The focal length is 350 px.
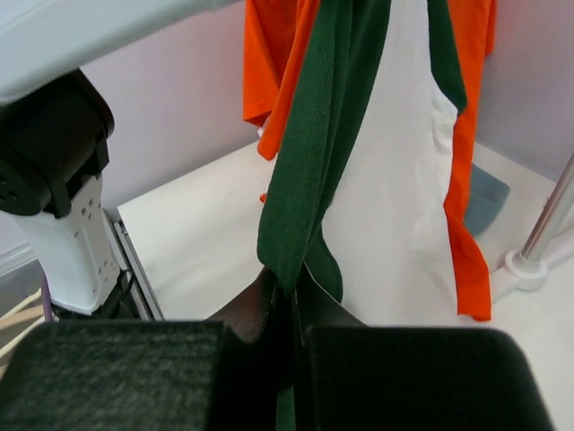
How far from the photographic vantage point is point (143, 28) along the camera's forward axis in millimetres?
155

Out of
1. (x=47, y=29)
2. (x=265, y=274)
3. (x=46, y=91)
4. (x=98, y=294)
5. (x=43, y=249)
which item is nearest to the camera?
(x=265, y=274)

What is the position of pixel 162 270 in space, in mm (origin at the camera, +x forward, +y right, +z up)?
(605, -222, -91)

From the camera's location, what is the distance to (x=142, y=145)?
698mm

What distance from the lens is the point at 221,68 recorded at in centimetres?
70.3

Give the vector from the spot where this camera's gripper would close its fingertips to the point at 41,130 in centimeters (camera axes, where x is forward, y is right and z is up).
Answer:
(7.6, -16.1, 7.4)

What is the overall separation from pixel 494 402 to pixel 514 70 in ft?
2.485

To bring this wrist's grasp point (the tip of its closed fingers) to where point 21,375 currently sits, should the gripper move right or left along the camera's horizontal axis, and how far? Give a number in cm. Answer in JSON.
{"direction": "left", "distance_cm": 2.3}

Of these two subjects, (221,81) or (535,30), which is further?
(221,81)

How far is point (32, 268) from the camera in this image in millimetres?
635

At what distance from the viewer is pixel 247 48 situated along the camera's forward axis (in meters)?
0.497

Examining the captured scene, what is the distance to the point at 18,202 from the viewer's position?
9.22 inches

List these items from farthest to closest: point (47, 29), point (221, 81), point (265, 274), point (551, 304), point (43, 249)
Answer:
1. point (221, 81)
2. point (551, 304)
3. point (43, 249)
4. point (47, 29)
5. point (265, 274)

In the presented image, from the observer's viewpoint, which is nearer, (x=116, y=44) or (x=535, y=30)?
(x=116, y=44)

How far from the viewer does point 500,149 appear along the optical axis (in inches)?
28.10

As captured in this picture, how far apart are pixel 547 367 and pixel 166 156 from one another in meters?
0.732

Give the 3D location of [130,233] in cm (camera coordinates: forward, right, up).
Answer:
(67.8, -31.2, -2.9)

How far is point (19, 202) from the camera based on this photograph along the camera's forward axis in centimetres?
23.4

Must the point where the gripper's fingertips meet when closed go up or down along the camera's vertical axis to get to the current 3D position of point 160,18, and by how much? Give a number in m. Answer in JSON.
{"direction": "up", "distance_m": 0.104}

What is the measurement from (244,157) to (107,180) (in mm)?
288

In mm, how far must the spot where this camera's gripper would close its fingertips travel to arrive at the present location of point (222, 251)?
483

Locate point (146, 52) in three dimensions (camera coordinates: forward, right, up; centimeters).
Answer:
(60.8, -25.3, 28.9)

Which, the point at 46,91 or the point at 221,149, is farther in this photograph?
the point at 221,149

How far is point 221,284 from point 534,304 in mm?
462

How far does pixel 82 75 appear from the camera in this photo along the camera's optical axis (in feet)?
0.837

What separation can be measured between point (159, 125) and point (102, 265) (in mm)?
402

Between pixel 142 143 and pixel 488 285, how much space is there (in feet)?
2.140
